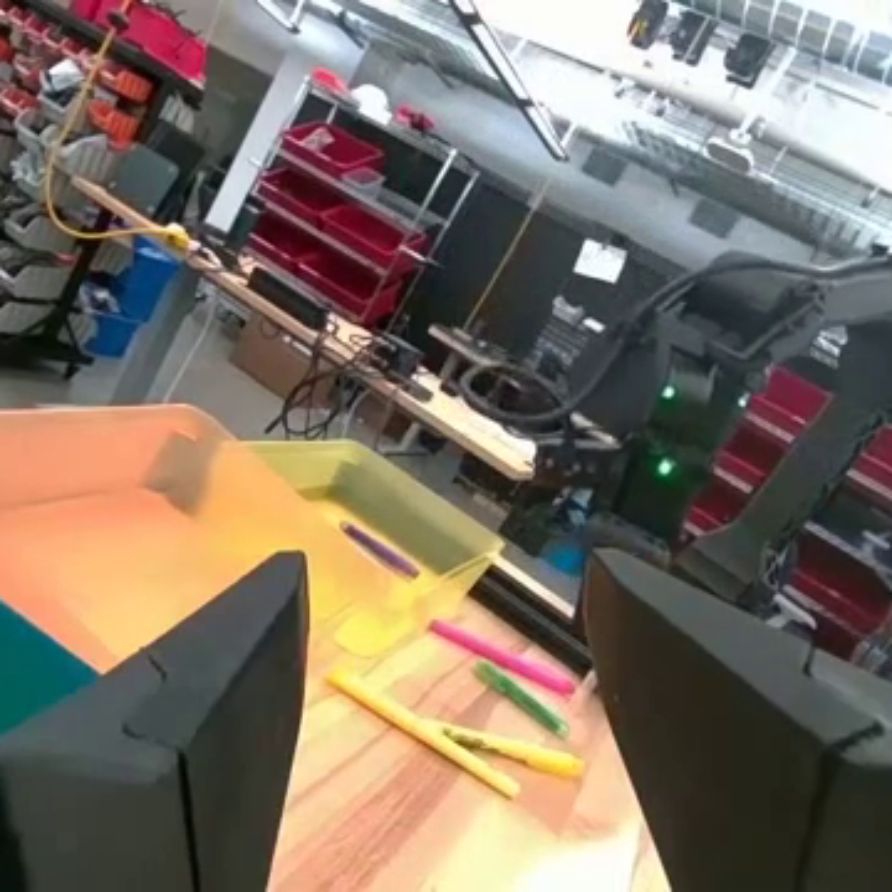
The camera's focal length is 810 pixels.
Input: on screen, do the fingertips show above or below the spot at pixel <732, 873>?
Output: above
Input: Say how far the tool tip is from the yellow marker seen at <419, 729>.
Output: 0.41 m
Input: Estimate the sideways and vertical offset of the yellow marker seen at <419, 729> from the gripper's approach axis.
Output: right 0.01 m / down 0.27 m
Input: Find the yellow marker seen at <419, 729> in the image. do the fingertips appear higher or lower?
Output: higher
